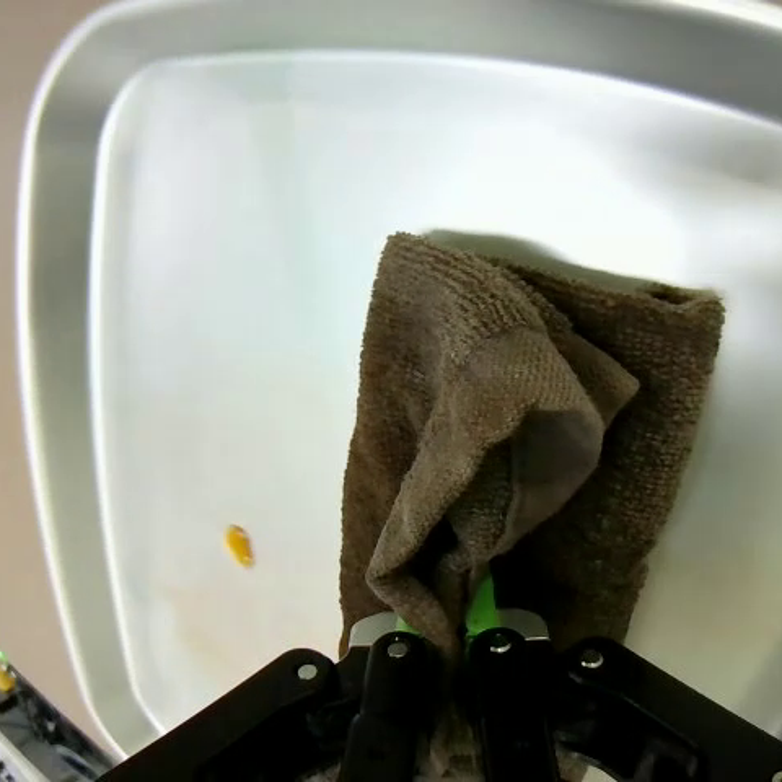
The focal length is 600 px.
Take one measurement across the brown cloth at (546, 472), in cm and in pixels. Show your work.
Real span: about 7.4 cm
Endpoints: (353, 435), (673, 497)
Span in the image = sqrt((673 - 353)^2 + (497 - 435)^2) = 326 px
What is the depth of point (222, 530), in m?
0.200
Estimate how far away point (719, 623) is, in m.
0.137
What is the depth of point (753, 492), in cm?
12.6
